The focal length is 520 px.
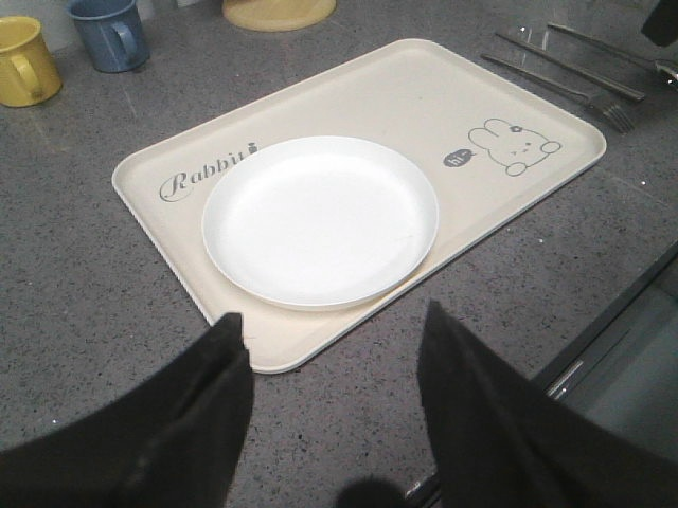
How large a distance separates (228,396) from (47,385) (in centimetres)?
29.9

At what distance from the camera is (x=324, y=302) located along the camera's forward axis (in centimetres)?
36.2

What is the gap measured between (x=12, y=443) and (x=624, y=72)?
613mm

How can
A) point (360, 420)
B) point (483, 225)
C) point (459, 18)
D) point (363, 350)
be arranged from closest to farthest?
point (360, 420) < point (363, 350) < point (483, 225) < point (459, 18)

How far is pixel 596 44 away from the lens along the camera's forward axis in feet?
1.89

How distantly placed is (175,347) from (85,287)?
0.09 meters

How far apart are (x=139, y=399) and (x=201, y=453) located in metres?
0.01

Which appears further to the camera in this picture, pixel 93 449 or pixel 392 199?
pixel 392 199

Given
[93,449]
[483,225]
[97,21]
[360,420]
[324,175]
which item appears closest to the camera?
[93,449]

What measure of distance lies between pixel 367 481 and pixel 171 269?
0.684ft

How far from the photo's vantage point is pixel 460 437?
9.4 centimetres

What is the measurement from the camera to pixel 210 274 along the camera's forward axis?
38.7 centimetres

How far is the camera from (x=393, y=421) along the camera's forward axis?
308 millimetres

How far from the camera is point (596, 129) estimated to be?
46.9 centimetres

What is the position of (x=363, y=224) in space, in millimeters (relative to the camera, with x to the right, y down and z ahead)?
(19, -4, 408)

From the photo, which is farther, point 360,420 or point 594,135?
point 594,135

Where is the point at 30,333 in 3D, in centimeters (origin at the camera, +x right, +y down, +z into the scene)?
(-21.3, 7.1, 36.1)

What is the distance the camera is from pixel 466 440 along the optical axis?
0.09 meters

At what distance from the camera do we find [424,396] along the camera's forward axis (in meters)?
0.12

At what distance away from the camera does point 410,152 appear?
47.1 centimetres

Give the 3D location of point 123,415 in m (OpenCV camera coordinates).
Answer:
(-0.031, 0.026, 0.075)

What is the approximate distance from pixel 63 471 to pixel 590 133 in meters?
0.50

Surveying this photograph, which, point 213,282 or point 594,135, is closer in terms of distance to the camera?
point 213,282
